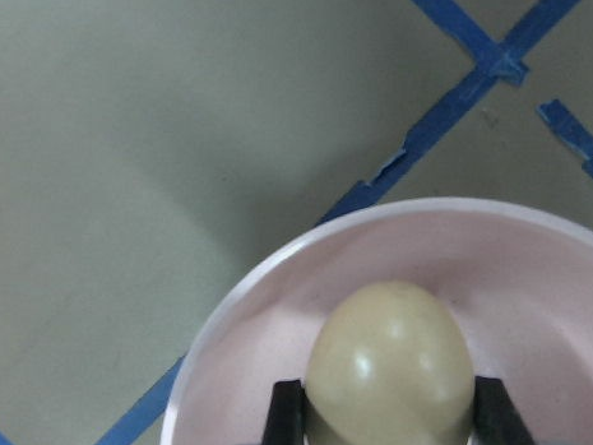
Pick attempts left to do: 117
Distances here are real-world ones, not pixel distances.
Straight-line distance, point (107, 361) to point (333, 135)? About 4.7 in
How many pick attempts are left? There are 117 pick attempts left.
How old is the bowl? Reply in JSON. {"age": null, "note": "can't tell from the photo"}
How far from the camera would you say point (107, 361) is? About 9.0 in
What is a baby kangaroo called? A joey.
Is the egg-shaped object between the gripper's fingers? Yes, it is.
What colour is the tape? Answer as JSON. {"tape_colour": "blue"}
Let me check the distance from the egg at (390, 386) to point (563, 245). About 2.8 in
